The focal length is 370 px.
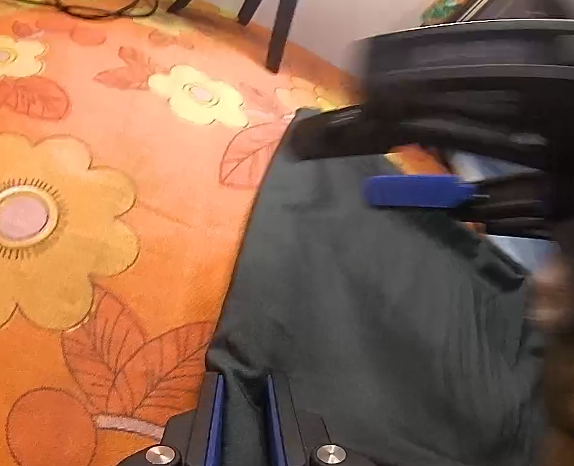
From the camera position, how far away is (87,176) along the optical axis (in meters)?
0.152

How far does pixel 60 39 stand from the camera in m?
0.204

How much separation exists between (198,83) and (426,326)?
0.722ft

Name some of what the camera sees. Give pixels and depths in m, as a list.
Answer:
- pants (374, 308): 0.185 m

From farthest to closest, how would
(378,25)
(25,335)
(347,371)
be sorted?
(378,25)
(347,371)
(25,335)

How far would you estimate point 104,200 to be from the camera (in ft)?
0.490

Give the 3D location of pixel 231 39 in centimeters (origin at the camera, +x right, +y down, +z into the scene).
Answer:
(-4.9, -19.4, 33.1)

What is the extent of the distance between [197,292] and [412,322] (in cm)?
12.2

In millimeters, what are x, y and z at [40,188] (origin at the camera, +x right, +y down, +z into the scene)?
(-106, -23, 135)

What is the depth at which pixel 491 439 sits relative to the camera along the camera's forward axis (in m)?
0.178

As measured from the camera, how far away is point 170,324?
13.4 cm

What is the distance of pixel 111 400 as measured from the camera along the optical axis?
0.105 meters

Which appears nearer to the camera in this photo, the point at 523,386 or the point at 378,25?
the point at 523,386

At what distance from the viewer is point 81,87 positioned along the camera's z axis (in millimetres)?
185

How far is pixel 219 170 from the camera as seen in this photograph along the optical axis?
200mm

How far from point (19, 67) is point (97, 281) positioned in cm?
16.2

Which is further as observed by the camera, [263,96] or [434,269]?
[263,96]

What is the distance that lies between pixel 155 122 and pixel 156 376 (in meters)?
0.144
